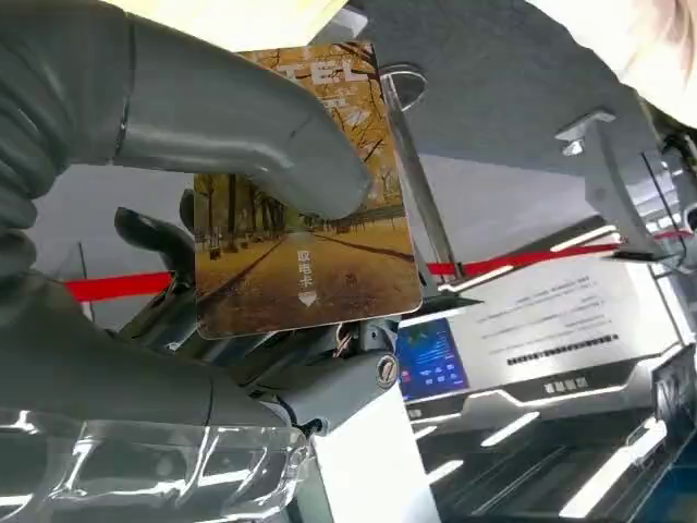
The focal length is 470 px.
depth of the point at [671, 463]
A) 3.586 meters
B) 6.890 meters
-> A
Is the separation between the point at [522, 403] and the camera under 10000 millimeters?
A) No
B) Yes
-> B
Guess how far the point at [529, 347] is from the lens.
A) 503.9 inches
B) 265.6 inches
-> B
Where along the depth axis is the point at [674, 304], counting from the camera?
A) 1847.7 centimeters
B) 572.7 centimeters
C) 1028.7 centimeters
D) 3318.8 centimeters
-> B
